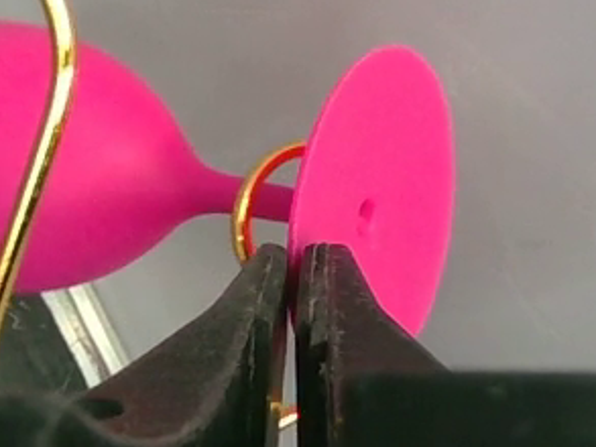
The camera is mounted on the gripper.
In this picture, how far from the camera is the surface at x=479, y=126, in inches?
11.5 inches
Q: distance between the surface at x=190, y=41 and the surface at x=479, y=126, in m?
0.153 meters
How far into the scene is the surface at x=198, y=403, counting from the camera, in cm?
7.5 centimeters
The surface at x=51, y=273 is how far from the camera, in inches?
7.1 inches
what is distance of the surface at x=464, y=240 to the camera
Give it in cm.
32.3 centimeters
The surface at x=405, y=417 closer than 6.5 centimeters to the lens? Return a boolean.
true
